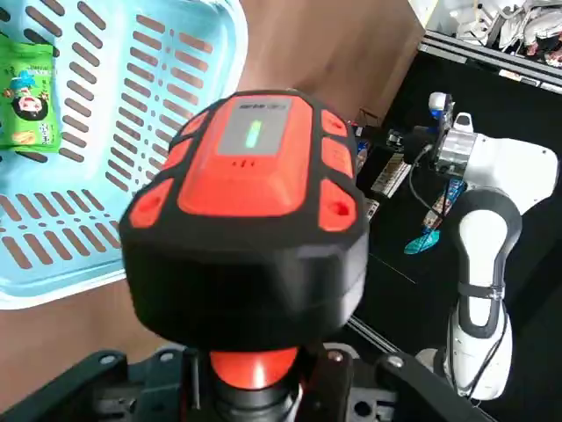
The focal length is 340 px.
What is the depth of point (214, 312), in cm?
7.6
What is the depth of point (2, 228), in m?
0.348
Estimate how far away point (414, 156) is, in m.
0.606
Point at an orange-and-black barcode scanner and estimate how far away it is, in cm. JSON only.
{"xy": [244, 236], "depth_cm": 7.3}
